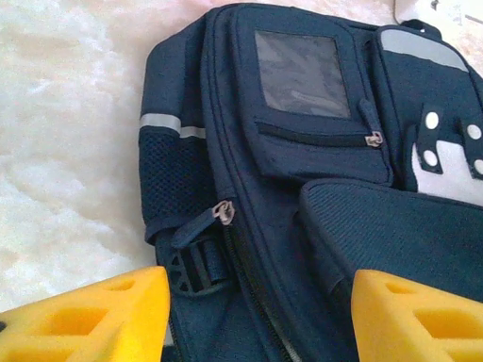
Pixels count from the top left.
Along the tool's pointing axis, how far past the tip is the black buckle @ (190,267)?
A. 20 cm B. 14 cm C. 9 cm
C. 9 cm

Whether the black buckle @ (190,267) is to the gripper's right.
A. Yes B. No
B. No

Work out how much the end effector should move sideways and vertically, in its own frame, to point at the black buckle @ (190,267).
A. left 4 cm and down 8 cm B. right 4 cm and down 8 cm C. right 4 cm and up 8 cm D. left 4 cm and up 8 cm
A. left 4 cm and down 8 cm

